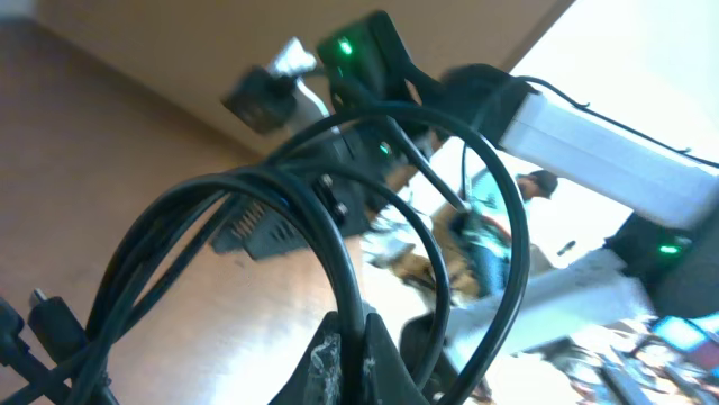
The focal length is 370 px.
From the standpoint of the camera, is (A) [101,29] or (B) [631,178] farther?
(A) [101,29]

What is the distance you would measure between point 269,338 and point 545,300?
1.099 ft

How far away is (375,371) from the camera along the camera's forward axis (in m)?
0.06

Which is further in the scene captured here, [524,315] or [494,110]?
[524,315]

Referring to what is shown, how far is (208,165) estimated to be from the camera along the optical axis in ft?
2.30

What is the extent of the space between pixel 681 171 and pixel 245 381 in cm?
46.9

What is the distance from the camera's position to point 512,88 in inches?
11.21

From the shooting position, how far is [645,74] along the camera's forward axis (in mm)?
2210

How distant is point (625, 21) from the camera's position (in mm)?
2071

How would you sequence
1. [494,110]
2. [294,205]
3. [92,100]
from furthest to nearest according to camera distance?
1. [92,100]
2. [494,110]
3. [294,205]

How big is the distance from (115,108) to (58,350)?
662 mm

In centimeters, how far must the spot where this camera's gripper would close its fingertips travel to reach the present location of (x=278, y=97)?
20.1

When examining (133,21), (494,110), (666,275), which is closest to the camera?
(494,110)

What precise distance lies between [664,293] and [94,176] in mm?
681

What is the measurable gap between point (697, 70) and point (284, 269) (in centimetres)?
283.2

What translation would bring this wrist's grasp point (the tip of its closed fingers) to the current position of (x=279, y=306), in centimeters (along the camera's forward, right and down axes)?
(43.6, -11.7, 11.6)

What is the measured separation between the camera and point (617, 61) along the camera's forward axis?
2178mm

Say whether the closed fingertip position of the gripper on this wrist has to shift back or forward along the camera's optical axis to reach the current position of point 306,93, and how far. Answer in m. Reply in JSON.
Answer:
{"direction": "forward", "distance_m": 0.165}

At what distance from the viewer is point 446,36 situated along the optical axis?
0.72 m

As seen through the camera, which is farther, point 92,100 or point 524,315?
point 92,100

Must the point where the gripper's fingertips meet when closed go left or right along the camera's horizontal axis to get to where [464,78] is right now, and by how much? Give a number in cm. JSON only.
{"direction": "right", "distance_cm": 8.4}

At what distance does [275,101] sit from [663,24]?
2.73 m

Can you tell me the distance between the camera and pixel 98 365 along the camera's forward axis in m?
0.12

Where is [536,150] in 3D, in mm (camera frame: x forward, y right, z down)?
(301, 146, -44)

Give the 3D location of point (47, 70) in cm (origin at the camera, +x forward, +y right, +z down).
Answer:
(62.0, -53.6, -22.9)

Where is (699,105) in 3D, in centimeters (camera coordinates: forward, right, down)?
(228.9, 214.9, -62.4)

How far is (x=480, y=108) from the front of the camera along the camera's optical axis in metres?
0.28
